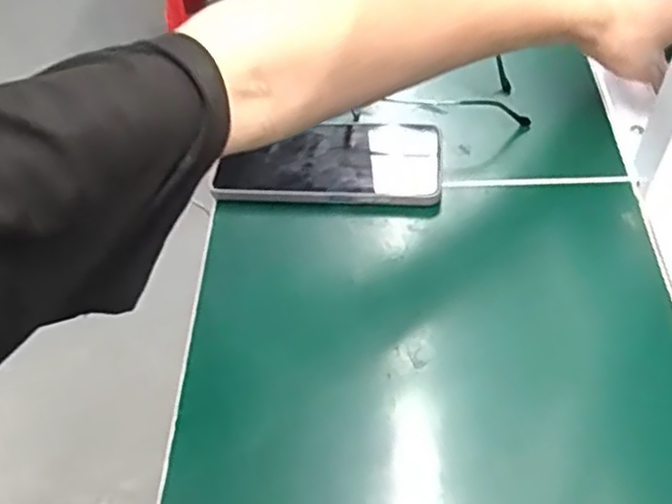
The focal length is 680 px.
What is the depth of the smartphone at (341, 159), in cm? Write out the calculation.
Edges: (218, 162), (441, 166)
Physical span across the line of sight ≈ 16.7 cm
Span in the image = √((441 − 218)² + (166 − 162)²) = 223 px
Depth = focal length × physical span / span in the image = 680 × 16.7 / 223 = 50.9 cm
